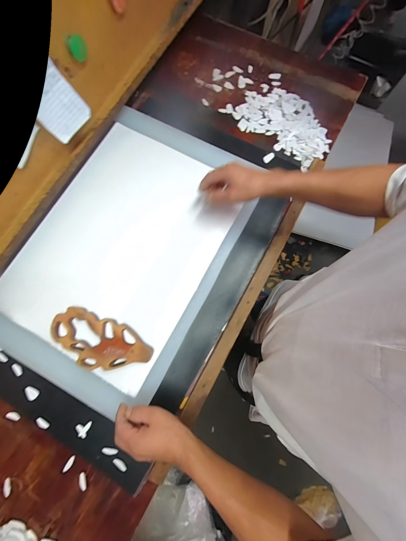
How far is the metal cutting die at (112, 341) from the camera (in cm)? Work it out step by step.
Edges: (51, 324), (148, 361)
True span ≈ 23.0 cm
Apparent span = √((148 - 51)² + (361 - 324)²) = 104 px
Focal length ≈ 220 px
Distance = focal length · true span / apparent span = 220 · 23.0 / 104 = 48.7 cm
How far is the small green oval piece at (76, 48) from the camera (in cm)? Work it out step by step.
Edges: (72, 34), (83, 63)
True span ≈ 6.2 cm
Apparent span = √((83 - 72)² + (63 - 34)²) = 31 px
Distance = focal length · true span / apparent span = 220 · 6.2 / 31 = 44.0 cm
